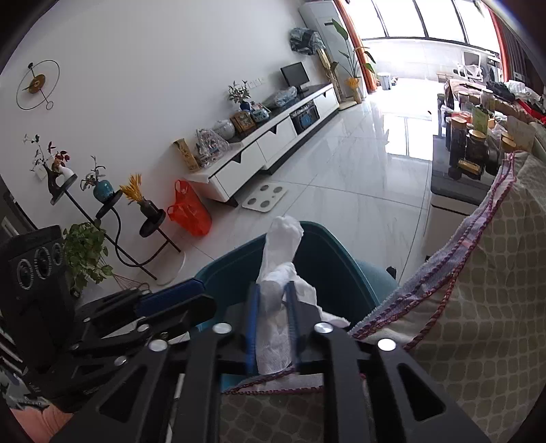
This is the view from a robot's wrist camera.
Question: Is the point at (206, 93) less than 3 metres from the camera?
Answer: Yes.

Question: Would the point at (428, 356) be more than 0.047 metres from the camera in this shot?
Answer: Yes.

Question: The point at (215, 80) is how far from the camera, in m?
Answer: 1.45

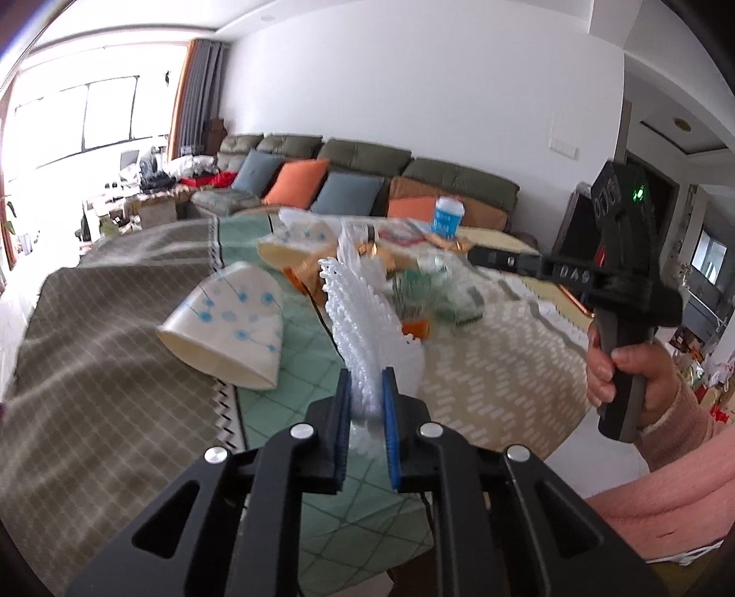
Question: Is the point at (321, 390) less than 0.4 metres from the camera?
Answer: Yes.

Question: Would the point at (274, 200) be more than 0.8 metres from the camera in this shot?
Answer: Yes.

Question: The point at (398, 279) is how far from the camera, in m?
Answer: 0.25

